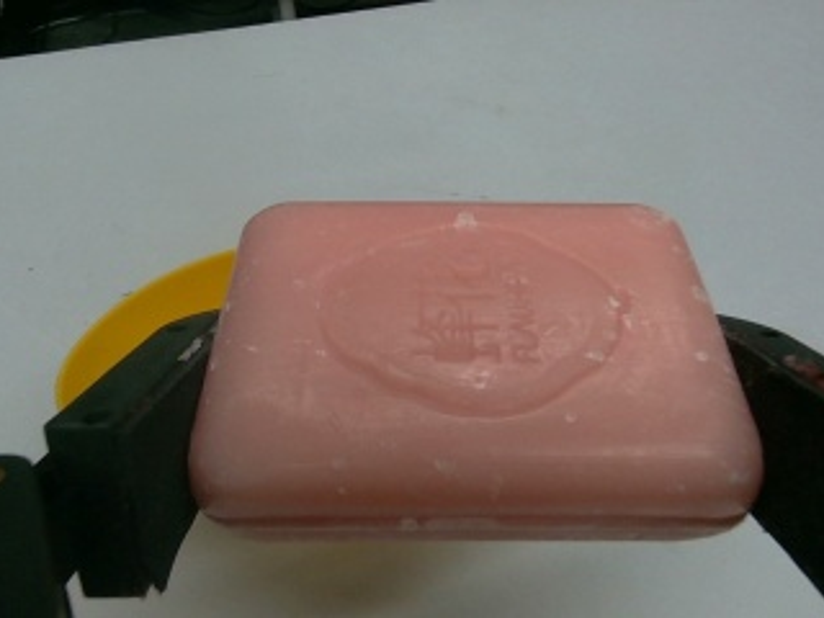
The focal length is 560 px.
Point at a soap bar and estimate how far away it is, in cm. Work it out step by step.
Location: (472, 387)
Edge pixels: (209, 370), (732, 370)
Span in the image = 732 - 209 = 523 px
Real span ~ 6.7 cm
Distance = focal length * real span / span in the image = 560 * 6.7 / 523 = 7.2 cm
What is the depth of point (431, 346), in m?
0.07
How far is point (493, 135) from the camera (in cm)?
29.0
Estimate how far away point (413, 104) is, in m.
0.30
